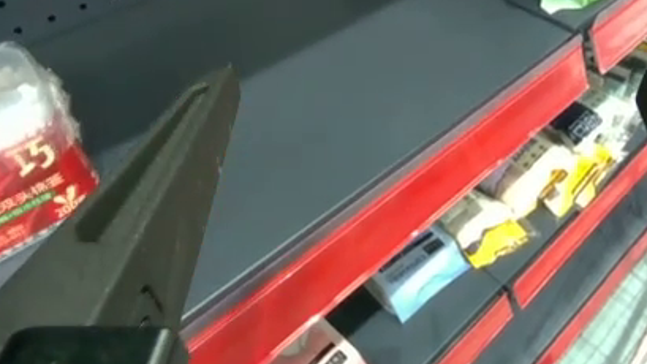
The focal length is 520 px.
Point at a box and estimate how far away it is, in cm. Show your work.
Location: (429, 265)
Endpoints: (381, 303), (455, 242)
Size in the image = sqrt((455 - 381)**2 + (303 - 242)**2) = 96 px
True size ~ 12.7 cm
Distance from the camera = focal length * true size / size in the image = 520 * 12.7 / 96 = 68.8 cm
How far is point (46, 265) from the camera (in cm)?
7.6
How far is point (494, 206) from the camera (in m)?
0.766
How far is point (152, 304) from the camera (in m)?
0.085
